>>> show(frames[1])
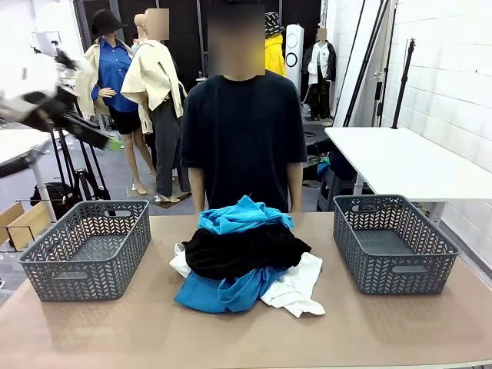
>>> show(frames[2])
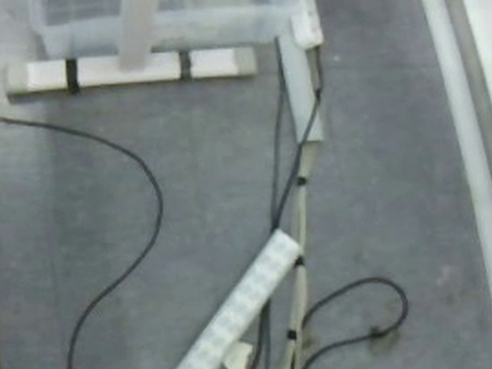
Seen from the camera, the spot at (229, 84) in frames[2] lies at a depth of 4.4 feet.
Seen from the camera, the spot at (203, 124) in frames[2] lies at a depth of 4.3 feet.
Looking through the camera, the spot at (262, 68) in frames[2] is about 4.5 feet away.
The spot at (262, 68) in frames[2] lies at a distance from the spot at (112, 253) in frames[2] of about 1.6 feet.
